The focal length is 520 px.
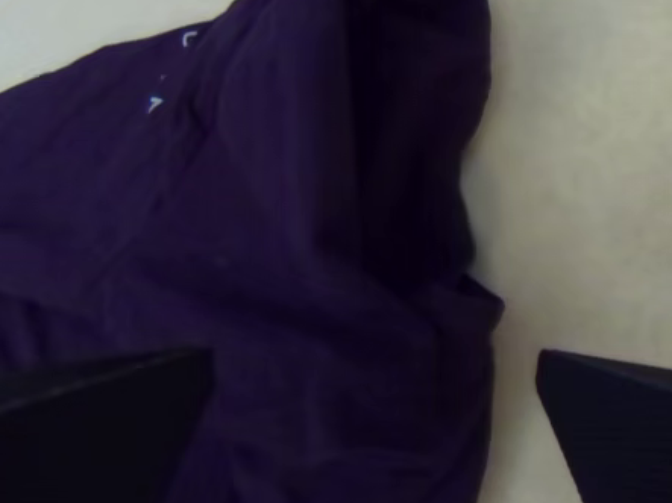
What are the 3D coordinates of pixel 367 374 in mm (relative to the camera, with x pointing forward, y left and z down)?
(154, -9, 37)

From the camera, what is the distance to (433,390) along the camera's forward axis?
156 millimetres

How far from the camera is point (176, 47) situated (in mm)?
252

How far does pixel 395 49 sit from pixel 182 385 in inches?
5.28

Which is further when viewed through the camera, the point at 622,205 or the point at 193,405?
the point at 622,205

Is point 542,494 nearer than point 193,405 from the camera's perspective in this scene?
No

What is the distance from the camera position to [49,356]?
0.833ft

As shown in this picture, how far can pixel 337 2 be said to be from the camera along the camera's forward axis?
0.144 m

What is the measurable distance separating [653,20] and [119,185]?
26.4 centimetres

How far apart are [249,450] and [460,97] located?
0.491 ft

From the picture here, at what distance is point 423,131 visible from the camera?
0.178m

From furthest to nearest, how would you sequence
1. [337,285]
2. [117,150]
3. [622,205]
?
[117,150] > [622,205] > [337,285]

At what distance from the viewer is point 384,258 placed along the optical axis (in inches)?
6.66

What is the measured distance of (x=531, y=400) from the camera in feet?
0.580

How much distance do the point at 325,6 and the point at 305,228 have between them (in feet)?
0.216

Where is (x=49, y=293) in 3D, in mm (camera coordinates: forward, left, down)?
(250, 155, 24)

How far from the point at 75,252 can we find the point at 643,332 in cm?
26.3

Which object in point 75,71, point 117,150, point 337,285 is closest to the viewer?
point 337,285

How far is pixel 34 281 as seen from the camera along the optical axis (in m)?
0.255

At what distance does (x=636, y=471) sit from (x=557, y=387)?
0.030 metres

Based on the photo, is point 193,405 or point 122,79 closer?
point 193,405

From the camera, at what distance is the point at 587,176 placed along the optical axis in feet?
0.600

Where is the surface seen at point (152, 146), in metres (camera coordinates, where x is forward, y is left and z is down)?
(0.234, 0.088, -0.049)
